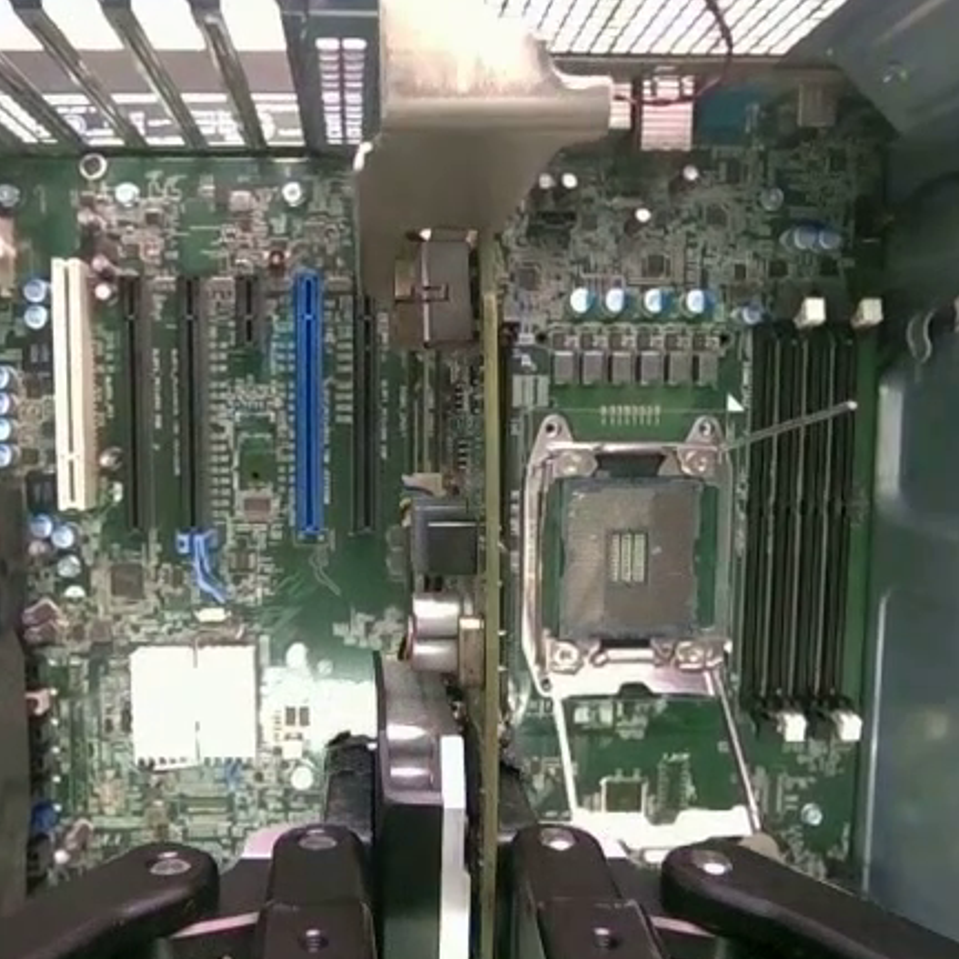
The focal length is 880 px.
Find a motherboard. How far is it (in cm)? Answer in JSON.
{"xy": [223, 429], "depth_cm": 31.2}
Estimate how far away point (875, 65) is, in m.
0.247
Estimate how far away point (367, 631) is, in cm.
31.9
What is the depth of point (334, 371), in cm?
31.1
